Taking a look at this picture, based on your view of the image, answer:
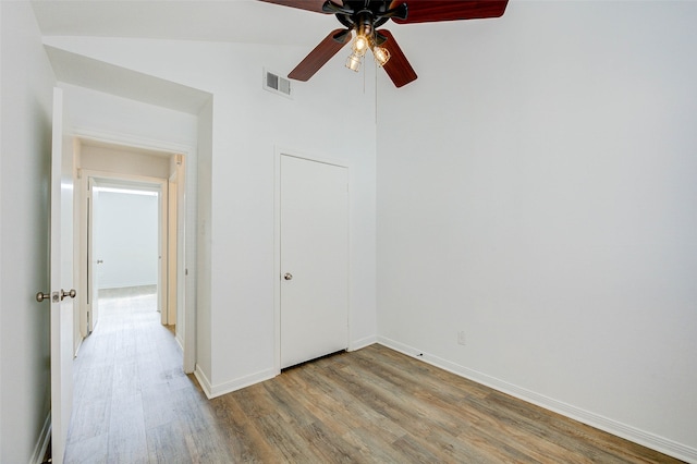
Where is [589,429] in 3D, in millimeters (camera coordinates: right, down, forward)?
(1608, 1318, 1930)

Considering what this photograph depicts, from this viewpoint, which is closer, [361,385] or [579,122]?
[579,122]

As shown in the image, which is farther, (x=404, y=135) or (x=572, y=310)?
(x=404, y=135)

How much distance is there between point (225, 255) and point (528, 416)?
259 centimetres

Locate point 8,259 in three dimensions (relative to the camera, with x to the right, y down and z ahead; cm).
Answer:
(-147, 12, 125)

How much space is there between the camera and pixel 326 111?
306 cm

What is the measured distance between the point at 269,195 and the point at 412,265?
1634 mm

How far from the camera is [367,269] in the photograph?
136 inches

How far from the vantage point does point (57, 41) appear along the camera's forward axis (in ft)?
6.01

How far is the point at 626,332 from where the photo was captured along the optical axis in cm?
186

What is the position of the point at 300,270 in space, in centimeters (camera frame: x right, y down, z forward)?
(-48, 38, 288)

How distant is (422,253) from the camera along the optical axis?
3.01 metres

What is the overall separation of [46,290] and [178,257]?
129 centimetres

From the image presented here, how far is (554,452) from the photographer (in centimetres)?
173

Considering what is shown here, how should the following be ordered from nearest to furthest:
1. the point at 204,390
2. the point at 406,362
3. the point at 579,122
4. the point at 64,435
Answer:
the point at 64,435 → the point at 579,122 → the point at 204,390 → the point at 406,362

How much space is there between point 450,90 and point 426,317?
225 centimetres

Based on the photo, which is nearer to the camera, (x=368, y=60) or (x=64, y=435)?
(x=64, y=435)

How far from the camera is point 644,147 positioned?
70.4 inches

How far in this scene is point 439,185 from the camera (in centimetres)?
287

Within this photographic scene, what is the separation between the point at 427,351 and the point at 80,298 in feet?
13.3

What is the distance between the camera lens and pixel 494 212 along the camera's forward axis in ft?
8.11

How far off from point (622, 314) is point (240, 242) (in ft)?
9.20

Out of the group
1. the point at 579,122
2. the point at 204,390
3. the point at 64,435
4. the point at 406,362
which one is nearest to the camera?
the point at 64,435
